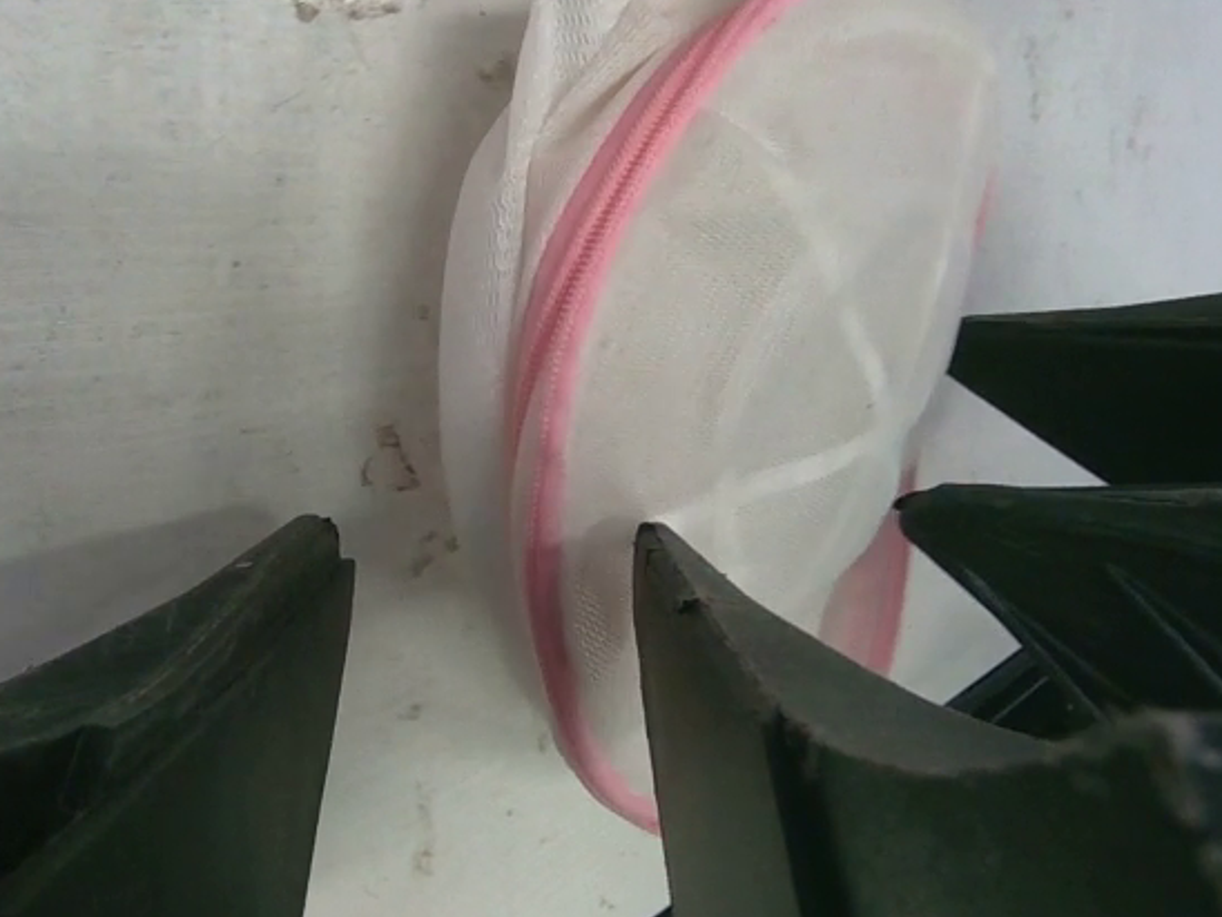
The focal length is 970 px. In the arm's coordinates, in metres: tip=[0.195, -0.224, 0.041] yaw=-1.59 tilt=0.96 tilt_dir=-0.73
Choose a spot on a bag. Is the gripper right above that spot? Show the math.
Bag: pixel (728, 181)
Spot straight below the gripper: (483, 538)
Gap right in the picture ≈ 0.036 m
Gap up in the picture ≈ 0.054 m
Picture right, in the arm's axes = (cos(yaw), sin(yaw)) = (cos(-1.59), sin(-1.59)) = (-0.019, -1.000)
Picture up, in the arm's axes = (-sin(yaw), cos(yaw)) = (1.000, -0.019)
Move = gap right × picture right + gap up × picture up = 0.036 × (-0.019, -1.000) + 0.054 × (1.000, -0.019) = (0.053, -0.037) m
Target = tip + move = (0.195, -0.224) + (0.053, -0.037) = (0.248, -0.261) m
Length of the move = √(0.053² + (-0.037)²) = 0.065 m
Lined up (within 0.02 m)? 0.065 ≥ 0.02, so no
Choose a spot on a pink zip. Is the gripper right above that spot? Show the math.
Pink zip: pixel (589, 228)
Spot straight below the gripper: (483, 538)
Gap right in the picture ≈ 0.011 m
Gap up in the picture ≈ 0.047 m
Picture right, in the arm's axes = (cos(yaw), sin(yaw)) = (cos(-1.59), sin(-1.59)) = (-0.019, -1.000)
Picture up, in the arm's axes = (-sin(yaw), cos(yaw)) = (1.000, -0.019)
Move = gap right × picture right + gap up × picture up = 0.011 × (-0.019, -1.000) + 0.047 × (1.000, -0.019) = (0.047, -0.012) m
Target = tip + move = (0.195, -0.224) + (0.047, -0.012) = (0.242, -0.236) m
Length of the move = √(0.047² + (-0.012)²) = 0.049 m
Lined up (within 0.02 m)? 0.049 ≥ 0.02, so no
